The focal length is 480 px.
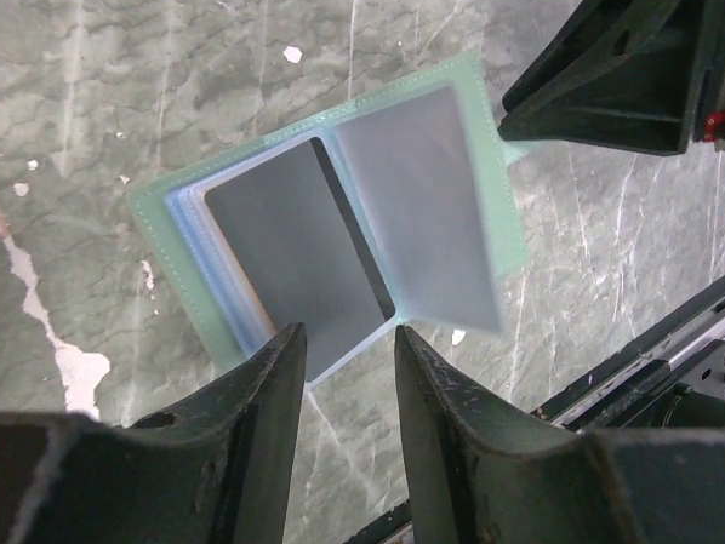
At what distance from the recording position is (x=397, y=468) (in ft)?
0.80

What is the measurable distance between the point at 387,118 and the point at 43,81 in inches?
4.50

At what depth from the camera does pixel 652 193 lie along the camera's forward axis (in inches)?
13.56

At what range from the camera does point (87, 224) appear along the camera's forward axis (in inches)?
6.36

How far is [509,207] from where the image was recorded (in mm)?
265

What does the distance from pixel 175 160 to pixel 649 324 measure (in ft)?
1.15

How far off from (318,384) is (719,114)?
7.77 inches

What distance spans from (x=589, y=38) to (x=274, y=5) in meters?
0.13

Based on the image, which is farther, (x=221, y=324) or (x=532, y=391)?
(x=532, y=391)

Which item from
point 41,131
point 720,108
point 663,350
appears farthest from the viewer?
point 663,350

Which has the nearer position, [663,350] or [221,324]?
[221,324]

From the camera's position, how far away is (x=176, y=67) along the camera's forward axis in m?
0.17

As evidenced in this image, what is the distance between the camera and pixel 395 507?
0.25 meters

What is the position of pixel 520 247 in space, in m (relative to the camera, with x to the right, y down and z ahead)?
(0.091, -0.014, 0.275)

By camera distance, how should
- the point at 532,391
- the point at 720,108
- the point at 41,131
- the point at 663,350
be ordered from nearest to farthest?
the point at 41,131, the point at 720,108, the point at 532,391, the point at 663,350

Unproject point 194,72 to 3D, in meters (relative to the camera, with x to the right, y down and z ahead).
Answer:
(-0.062, -0.074, 0.175)

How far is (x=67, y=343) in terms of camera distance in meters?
0.16

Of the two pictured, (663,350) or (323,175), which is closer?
(323,175)

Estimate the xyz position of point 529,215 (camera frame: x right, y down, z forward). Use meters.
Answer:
(0.097, -0.033, 0.278)

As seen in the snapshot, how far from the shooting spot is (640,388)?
362 mm

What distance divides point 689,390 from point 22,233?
0.43 m

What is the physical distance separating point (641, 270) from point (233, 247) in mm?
304

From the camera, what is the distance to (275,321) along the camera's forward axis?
189 mm
